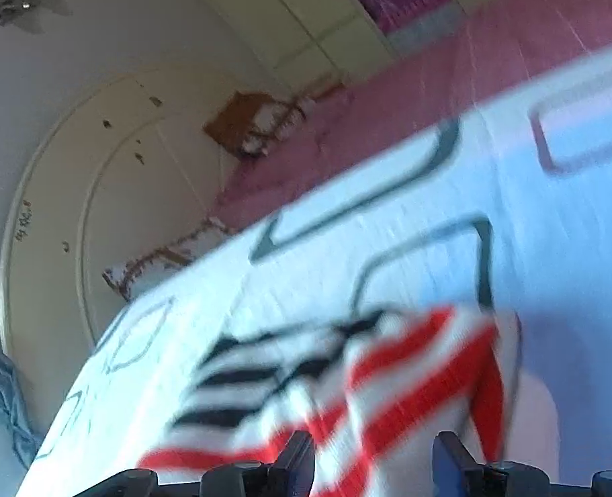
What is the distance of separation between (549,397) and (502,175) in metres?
0.200

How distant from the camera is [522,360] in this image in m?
0.217

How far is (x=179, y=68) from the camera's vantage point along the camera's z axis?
75.21 inches

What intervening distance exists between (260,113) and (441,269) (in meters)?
1.741

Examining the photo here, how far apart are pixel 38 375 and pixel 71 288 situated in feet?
0.824

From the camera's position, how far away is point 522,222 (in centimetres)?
29.4

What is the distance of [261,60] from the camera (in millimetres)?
2508

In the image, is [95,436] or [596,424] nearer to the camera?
[596,424]

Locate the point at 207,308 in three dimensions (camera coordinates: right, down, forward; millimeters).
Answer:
(-106, 62, 528)

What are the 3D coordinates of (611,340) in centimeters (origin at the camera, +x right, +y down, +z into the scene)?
(13.4, 3.8, 19.0)

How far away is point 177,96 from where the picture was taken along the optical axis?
183.8cm

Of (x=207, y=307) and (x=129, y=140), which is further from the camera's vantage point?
(x=129, y=140)

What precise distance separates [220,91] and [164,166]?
22.74 inches

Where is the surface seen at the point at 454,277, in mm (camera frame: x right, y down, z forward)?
(91, 17, 299)

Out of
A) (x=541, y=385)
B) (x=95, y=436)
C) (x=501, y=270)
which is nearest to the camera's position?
(x=541, y=385)

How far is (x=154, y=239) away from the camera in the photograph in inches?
58.38

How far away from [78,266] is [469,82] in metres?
1.102

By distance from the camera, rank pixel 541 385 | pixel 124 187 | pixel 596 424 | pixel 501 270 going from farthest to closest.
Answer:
pixel 124 187
pixel 501 270
pixel 541 385
pixel 596 424

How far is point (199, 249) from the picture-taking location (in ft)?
4.284

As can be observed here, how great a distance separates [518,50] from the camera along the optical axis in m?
1.090

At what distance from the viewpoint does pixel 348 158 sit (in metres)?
1.395

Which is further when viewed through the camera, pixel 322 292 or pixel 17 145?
pixel 17 145

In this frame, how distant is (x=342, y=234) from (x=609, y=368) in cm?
28.5
